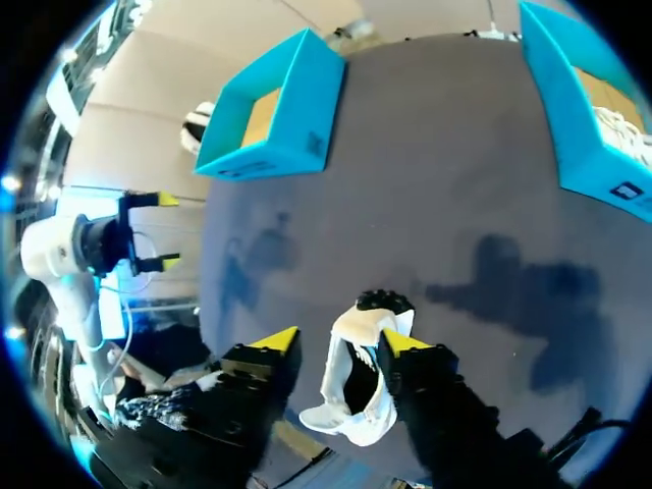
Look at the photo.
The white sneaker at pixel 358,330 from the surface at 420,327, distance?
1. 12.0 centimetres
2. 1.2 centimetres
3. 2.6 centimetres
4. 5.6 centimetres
1.
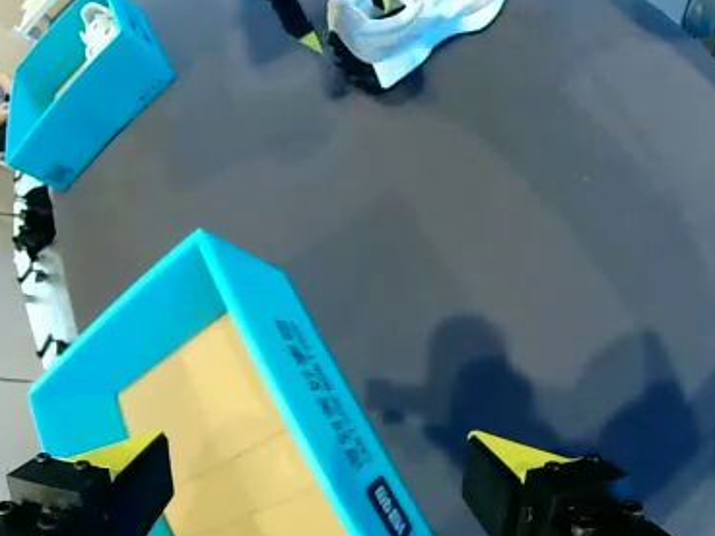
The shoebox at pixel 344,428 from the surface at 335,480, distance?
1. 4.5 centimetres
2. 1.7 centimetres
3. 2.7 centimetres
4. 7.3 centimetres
4.
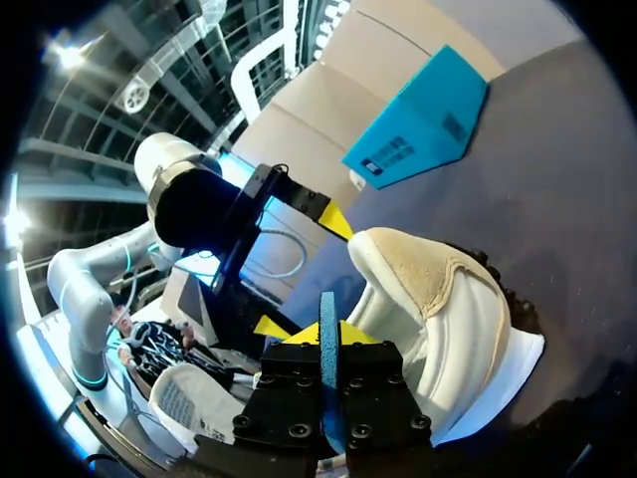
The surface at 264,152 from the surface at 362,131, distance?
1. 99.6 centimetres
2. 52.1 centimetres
1.
